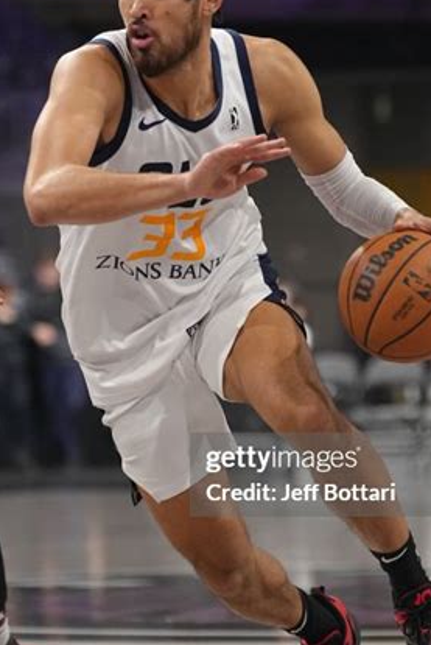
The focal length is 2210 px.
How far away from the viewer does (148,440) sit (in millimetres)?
5463

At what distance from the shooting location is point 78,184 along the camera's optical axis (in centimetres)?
483

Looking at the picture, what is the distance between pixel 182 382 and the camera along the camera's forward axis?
551cm

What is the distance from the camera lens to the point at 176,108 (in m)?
5.44

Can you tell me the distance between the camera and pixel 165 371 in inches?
215

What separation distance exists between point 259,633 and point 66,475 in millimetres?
9027

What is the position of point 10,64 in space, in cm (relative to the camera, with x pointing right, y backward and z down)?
(-223, -2396, -279)

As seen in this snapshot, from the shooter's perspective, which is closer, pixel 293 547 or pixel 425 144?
pixel 293 547

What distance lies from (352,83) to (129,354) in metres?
24.6

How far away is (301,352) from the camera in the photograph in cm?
530

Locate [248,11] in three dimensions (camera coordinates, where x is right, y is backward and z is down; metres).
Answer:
(0.42, -28.47, -4.01)

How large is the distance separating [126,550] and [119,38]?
537cm

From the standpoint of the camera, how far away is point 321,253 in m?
27.0

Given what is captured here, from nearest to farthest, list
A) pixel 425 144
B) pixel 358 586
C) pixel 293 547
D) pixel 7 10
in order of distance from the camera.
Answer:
pixel 358 586 < pixel 293 547 < pixel 7 10 < pixel 425 144

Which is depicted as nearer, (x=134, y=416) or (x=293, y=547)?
(x=134, y=416)

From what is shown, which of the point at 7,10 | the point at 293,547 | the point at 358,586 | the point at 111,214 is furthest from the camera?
the point at 7,10

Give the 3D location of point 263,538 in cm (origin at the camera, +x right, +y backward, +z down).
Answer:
(24, -1113, 109)

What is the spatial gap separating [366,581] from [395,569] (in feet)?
11.1

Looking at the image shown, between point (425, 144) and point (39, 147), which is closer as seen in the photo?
point (39, 147)

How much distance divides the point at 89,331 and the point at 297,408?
0.63 m

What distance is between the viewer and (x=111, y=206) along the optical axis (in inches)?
188

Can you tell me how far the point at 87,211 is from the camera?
15.8 ft

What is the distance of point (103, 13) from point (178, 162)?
77.1 feet
